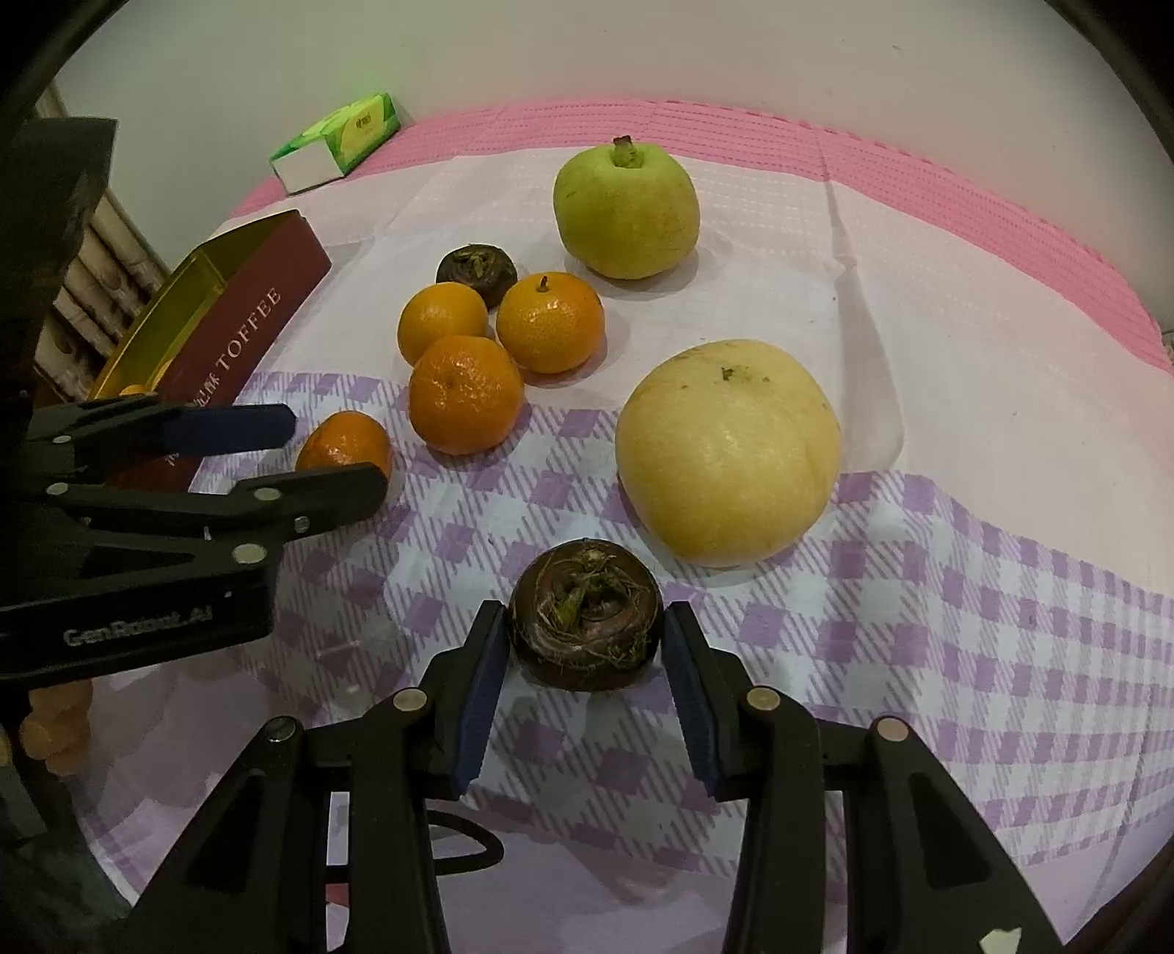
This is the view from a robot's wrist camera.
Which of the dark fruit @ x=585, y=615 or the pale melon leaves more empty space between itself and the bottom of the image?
the pale melon
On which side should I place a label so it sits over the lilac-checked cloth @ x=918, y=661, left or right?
right
